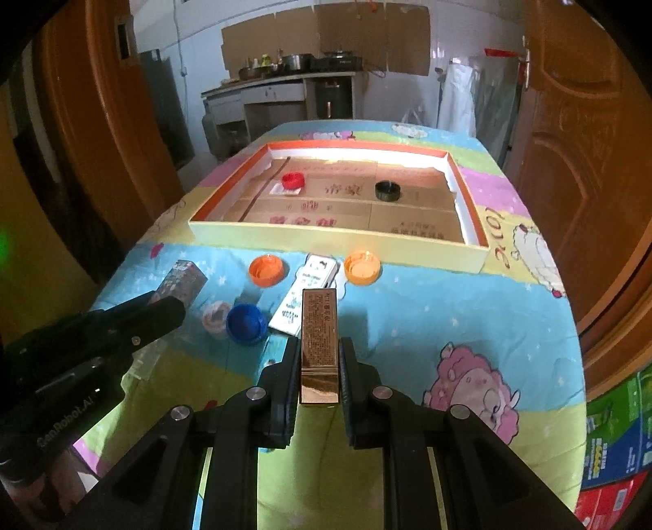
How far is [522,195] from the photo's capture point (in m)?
0.695

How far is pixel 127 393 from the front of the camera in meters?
0.150

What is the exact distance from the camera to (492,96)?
1003 mm

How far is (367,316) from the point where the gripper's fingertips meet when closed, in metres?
0.066

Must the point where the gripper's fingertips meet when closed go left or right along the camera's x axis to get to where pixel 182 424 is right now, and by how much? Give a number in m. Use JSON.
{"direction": "left", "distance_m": 0.043}

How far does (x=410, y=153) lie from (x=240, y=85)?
5.557 feet

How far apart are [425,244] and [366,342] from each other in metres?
0.092

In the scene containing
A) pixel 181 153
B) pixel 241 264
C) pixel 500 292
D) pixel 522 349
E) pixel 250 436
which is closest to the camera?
pixel 250 436

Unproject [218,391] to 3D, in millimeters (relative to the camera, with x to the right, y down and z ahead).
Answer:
(-73, 80, 156)

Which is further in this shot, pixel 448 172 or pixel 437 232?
pixel 448 172

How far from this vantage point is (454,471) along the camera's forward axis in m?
0.048

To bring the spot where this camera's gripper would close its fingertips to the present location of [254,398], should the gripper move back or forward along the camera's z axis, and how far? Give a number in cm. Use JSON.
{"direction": "back", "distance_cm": 5.6}

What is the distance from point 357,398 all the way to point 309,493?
9.4 centimetres

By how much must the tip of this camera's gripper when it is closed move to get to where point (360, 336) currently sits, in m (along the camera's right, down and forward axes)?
(0.027, 0.004, 0.047)

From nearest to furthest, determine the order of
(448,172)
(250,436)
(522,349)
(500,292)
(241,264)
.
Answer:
(250,436) < (522,349) < (500,292) < (241,264) < (448,172)

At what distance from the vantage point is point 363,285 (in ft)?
0.670

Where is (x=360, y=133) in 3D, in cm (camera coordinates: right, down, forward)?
(8.4, -31.5, 47.4)

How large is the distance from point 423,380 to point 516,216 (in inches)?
10.70

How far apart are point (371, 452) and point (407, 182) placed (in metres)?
0.309

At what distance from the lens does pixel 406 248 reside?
0.658 feet

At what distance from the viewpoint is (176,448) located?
0.048 m

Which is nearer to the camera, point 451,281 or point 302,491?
point 302,491

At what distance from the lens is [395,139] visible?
437mm

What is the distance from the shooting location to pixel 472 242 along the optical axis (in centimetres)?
21.7

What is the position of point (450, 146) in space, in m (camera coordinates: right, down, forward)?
(0.269, -0.275, 0.421)

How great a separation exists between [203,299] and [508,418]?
10.50 inches
